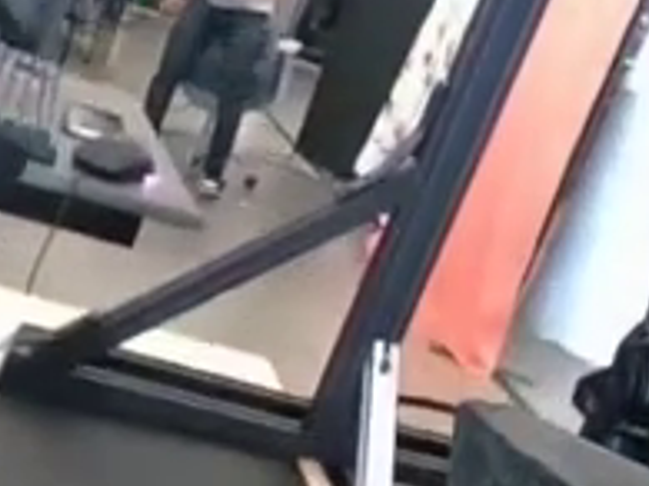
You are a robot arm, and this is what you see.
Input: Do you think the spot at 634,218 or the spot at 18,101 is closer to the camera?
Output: The spot at 18,101.
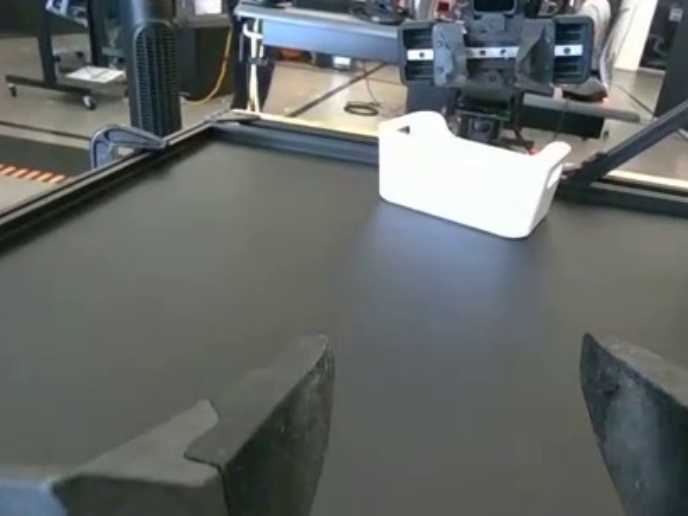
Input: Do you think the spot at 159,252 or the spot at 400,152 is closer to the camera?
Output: The spot at 159,252.
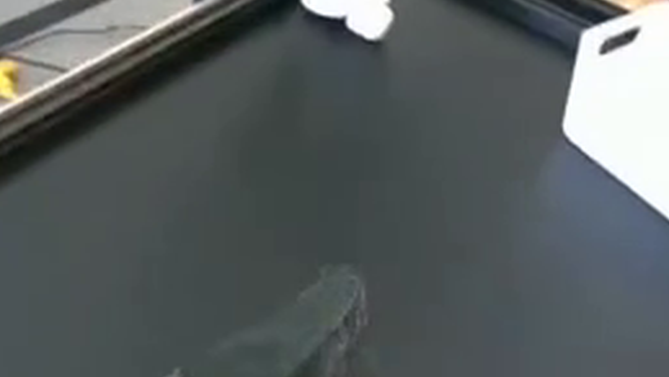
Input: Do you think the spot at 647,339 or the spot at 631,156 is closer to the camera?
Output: The spot at 647,339.
